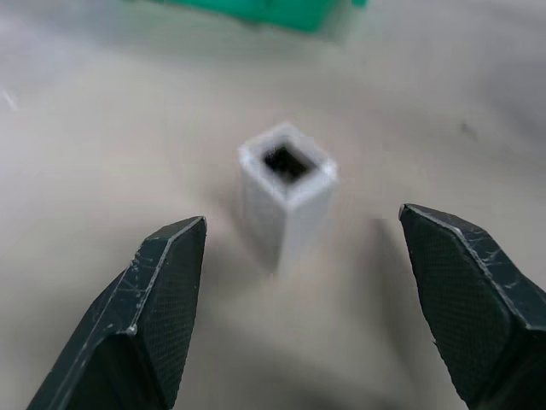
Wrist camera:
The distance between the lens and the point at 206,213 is 0.110 metres.
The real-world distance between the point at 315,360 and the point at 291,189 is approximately 0.045 metres.
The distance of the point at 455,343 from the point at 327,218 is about 0.052 metres.
